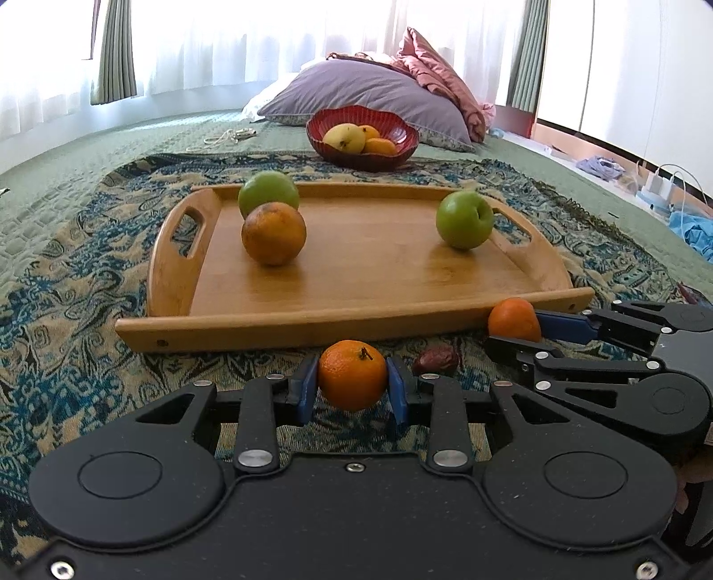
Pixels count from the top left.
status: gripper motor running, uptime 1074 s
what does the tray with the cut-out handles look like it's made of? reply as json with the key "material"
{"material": "wood"}
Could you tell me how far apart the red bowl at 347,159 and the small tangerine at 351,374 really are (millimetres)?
Approximately 491 mm.
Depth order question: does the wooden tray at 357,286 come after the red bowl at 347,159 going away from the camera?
No.
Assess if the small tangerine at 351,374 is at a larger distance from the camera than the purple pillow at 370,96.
No.
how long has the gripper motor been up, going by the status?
1074 s
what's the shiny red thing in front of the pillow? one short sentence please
it's a red bowl with some fruit in it.
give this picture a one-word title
fruit
